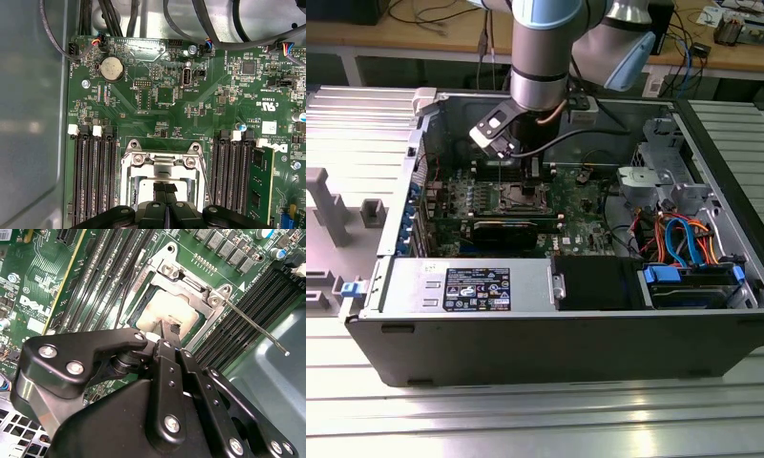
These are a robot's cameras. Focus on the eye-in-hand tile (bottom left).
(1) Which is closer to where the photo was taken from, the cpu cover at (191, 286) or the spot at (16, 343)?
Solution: the cpu cover at (191, 286)
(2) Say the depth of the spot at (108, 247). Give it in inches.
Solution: approximately 5.4 inches
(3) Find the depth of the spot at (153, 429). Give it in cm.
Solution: approximately 6.0 centimeters
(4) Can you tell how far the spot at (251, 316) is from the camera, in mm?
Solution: approximately 166 millimeters
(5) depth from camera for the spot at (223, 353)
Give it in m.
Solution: approximately 0.183 meters
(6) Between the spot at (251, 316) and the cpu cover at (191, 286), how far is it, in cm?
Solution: approximately 6.3 centimeters
